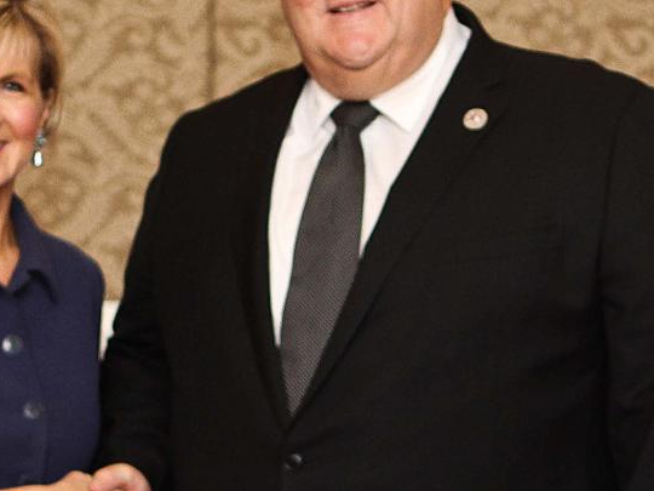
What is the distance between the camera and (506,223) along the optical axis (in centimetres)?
215

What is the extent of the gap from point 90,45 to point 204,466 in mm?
1812

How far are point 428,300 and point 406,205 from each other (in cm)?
13

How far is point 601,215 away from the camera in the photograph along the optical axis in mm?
2132

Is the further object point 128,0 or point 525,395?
point 128,0

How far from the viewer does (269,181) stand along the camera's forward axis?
2300 millimetres

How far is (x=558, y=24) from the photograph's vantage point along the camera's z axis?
12.6 feet

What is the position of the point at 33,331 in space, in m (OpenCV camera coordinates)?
(-0.38, 0.11, 2.15)

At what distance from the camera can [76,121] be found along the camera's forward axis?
3828 mm

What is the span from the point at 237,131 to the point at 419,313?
0.46 meters

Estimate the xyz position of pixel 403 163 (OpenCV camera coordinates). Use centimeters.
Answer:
(10, -11, 223)

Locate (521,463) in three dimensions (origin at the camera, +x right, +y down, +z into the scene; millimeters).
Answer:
(244, 274, 2105)

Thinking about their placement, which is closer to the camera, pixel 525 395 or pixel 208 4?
pixel 525 395

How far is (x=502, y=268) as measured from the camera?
2124 millimetres

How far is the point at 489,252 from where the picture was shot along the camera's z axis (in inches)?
84.0

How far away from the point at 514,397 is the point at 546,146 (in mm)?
332

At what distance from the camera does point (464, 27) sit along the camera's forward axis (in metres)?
2.40

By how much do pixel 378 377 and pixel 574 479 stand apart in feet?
0.94

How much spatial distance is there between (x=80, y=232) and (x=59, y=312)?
65.1 inches

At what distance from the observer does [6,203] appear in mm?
2187
